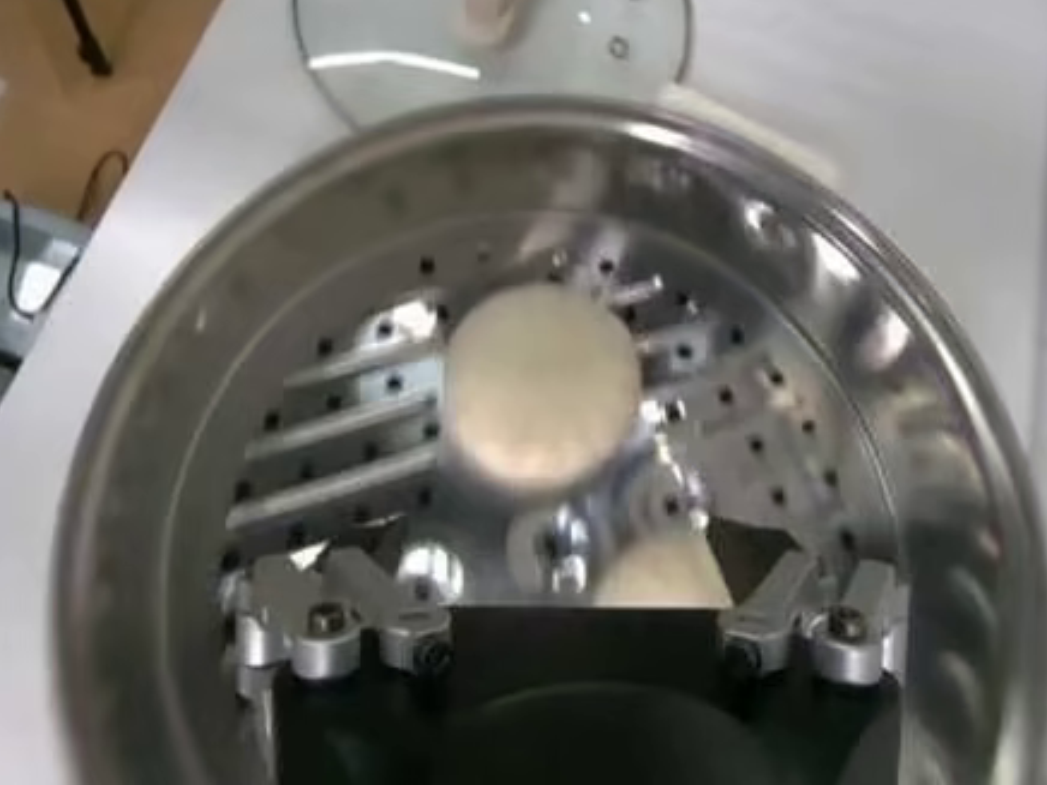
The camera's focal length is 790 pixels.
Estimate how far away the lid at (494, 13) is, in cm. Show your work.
Actual size: about 27.7 cm
Endpoints: (294, 13), (687, 13)
Apparent size = 687 - 294 = 393 px
Distance = focal length * actual size / apparent size = 790 * 27.7 / 393 = 55.7 cm
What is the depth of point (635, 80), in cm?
53.4
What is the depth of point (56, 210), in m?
1.266
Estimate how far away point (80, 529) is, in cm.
22.7
